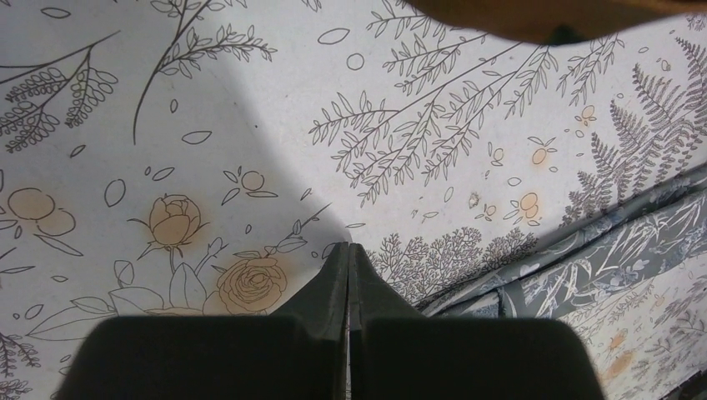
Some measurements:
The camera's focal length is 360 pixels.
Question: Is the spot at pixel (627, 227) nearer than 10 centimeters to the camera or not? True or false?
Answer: false

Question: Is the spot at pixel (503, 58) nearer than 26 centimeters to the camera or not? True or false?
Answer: true

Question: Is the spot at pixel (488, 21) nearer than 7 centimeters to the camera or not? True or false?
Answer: false

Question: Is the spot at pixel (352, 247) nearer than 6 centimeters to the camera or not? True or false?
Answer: false

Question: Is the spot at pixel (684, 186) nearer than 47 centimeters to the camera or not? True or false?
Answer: true

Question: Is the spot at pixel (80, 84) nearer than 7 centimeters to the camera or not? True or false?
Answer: false

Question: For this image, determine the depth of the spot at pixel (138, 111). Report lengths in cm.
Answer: 10.7 centimeters

